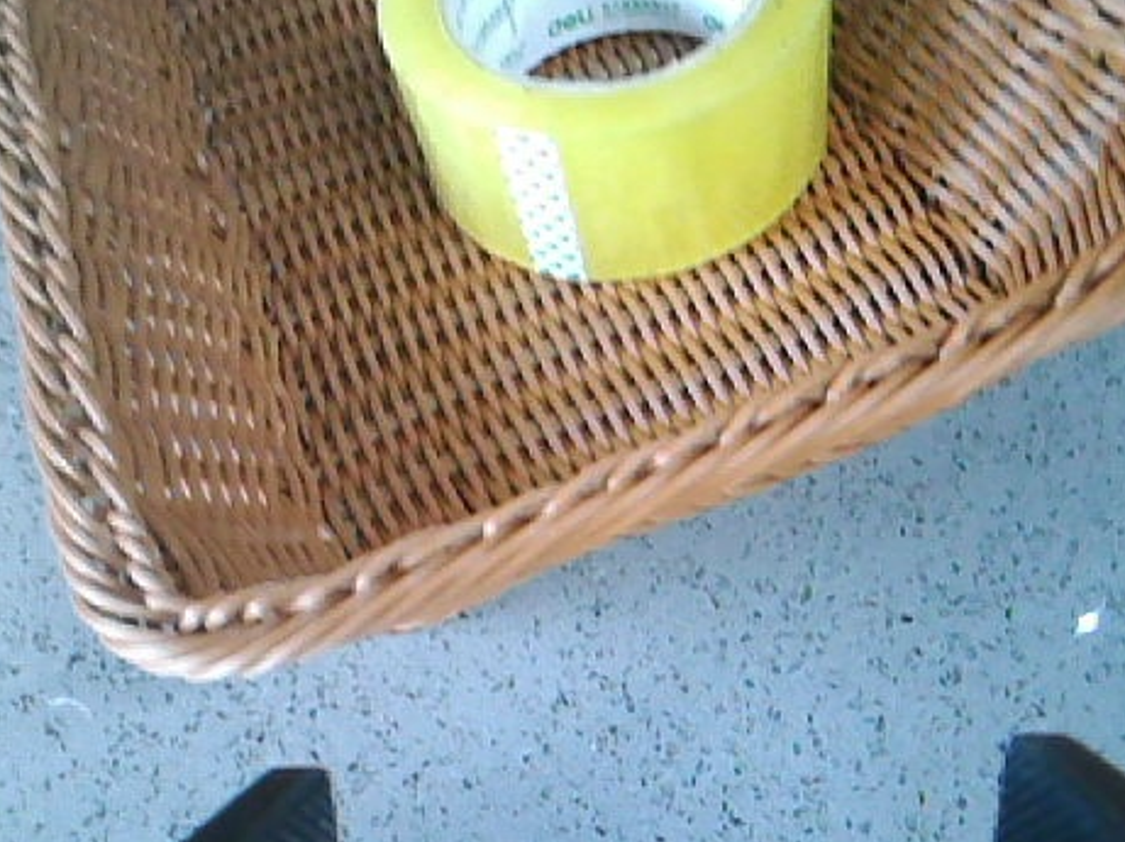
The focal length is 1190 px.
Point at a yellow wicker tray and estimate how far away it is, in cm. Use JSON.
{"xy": [323, 423], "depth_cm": 29.2}
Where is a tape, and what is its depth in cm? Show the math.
Location: (643, 174)
Endpoints: (418, 135), (823, 135)
Size in the image = 823 - 418 = 405 px
Real size: about 10.0 cm
Depth = focal length * real size / size in the image = 1190 * 10.0 / 405 = 29.4 cm
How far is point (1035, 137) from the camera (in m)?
0.281
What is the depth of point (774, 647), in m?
0.268
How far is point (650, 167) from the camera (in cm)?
27.2
